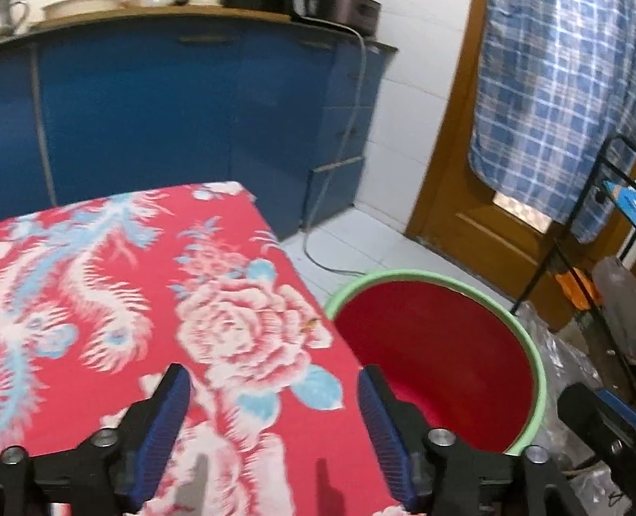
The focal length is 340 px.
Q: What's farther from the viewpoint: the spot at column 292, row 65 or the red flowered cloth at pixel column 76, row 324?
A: The spot at column 292, row 65.
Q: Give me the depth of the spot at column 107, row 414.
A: 6.8 inches.
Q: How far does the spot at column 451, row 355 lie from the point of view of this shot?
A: 16.7 inches.
